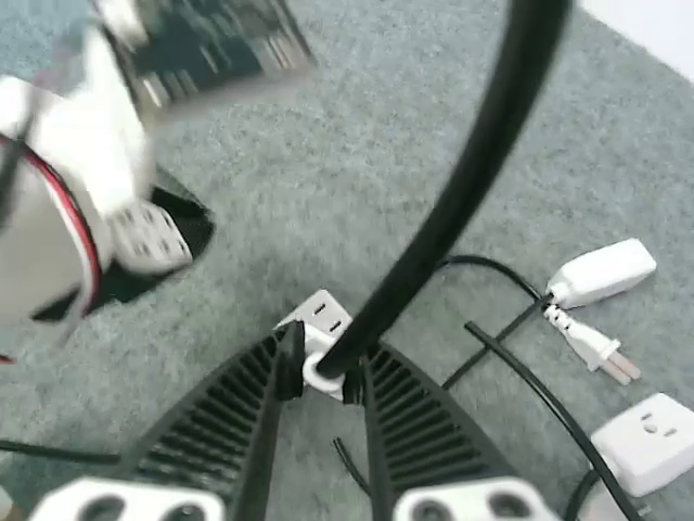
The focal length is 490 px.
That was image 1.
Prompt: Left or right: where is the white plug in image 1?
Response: Right.

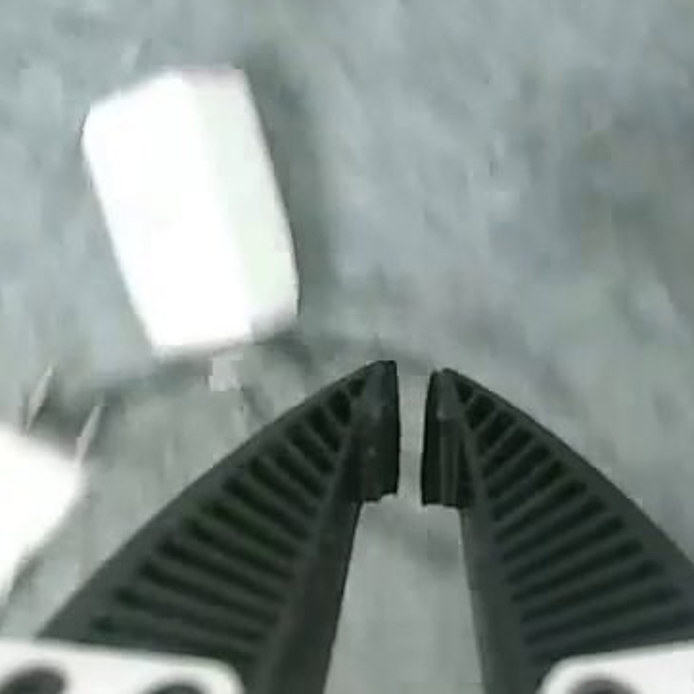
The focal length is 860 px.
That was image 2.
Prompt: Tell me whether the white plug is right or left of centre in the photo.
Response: Left.

